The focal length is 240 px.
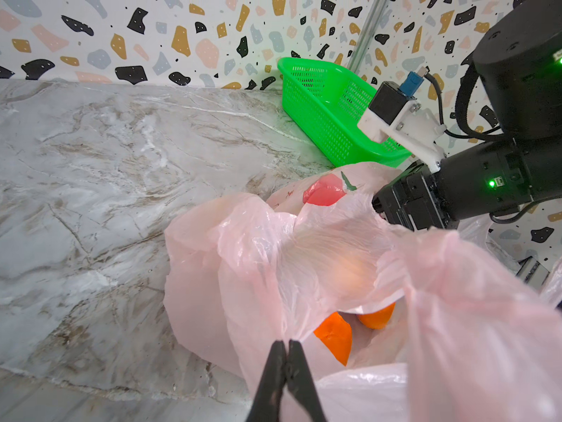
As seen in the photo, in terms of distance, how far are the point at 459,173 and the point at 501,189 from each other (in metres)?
0.029

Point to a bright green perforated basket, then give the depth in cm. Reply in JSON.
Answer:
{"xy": [321, 109], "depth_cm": 49.6}

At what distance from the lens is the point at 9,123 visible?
360 millimetres

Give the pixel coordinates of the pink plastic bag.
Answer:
(248, 256)

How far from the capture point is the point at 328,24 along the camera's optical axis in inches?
27.28

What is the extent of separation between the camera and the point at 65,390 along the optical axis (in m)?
0.206

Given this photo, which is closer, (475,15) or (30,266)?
(30,266)

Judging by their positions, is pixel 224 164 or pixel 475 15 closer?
pixel 224 164

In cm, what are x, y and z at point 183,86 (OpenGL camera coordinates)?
(-22.1, 26.4, -55.7)

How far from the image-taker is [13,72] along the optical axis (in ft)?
1.452

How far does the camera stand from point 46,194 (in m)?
0.309

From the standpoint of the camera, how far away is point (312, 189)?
0.280m

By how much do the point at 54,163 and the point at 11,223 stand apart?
96 millimetres

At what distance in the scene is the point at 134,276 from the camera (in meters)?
0.278

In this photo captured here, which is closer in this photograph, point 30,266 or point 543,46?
point 543,46

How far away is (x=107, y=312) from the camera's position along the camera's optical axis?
24.9 centimetres

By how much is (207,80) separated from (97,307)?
0.551 m

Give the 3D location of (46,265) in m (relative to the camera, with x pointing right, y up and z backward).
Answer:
(-0.250, -0.055, -0.260)

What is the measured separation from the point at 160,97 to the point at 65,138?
0.190m
